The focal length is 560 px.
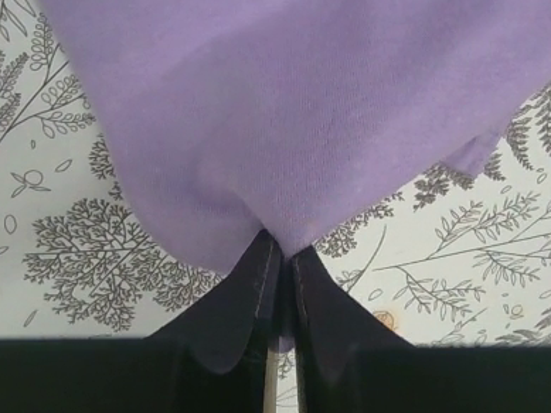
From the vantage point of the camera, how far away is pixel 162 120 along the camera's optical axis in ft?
0.598

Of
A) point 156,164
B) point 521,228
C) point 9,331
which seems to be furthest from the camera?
point 521,228

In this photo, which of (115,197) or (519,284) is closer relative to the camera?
(115,197)

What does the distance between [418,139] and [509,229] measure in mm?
83

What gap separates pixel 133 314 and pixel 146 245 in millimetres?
33

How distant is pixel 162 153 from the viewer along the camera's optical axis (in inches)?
7.33

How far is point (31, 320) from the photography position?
21.4 centimetres

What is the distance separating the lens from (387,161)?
0.616 feet

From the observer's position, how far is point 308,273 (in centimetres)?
11.0

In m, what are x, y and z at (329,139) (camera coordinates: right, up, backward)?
(0.018, 0.022, -0.179)

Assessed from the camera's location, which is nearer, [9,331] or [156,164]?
[156,164]

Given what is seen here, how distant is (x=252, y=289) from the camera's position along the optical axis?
0.334 feet

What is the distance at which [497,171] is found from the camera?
0.226m

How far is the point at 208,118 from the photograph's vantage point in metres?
0.183

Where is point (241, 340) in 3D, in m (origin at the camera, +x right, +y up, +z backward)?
(-0.005, -0.019, -0.079)

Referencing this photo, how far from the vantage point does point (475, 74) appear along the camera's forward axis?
18.5 centimetres

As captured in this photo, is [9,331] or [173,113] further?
[9,331]

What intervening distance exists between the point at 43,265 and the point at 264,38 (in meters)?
0.114

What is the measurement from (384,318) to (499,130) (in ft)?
0.320

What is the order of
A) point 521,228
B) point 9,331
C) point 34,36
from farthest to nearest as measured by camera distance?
point 521,228, point 9,331, point 34,36

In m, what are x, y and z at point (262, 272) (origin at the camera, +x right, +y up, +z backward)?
(-0.002, -0.013, -0.112)

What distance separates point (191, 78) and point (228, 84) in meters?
0.012

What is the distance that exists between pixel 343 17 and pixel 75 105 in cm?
9.1
